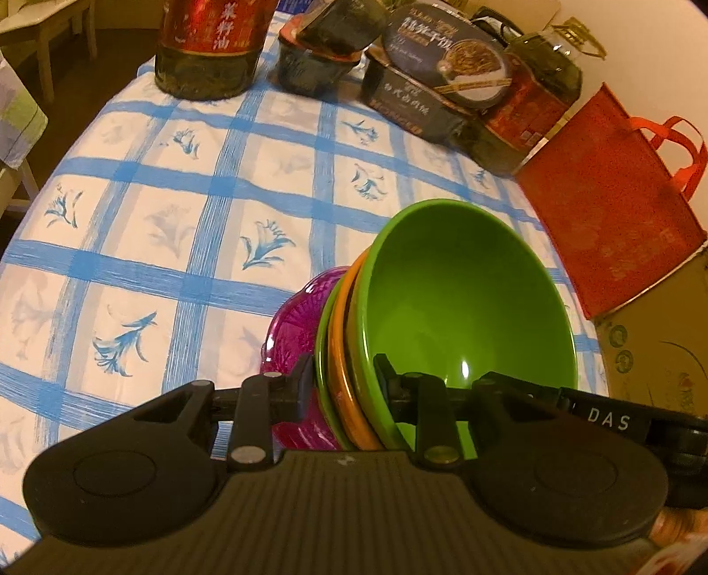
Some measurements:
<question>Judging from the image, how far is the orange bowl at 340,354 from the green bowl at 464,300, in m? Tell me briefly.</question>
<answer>About 0.112 m apart.</answer>
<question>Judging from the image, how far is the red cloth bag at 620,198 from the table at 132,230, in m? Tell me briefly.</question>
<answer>About 0.661 m apart.</answer>
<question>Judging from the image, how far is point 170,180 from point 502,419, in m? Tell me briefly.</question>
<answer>About 0.339 m apart.</answer>
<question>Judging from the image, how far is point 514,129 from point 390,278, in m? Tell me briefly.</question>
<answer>About 0.463 m apart.</answer>
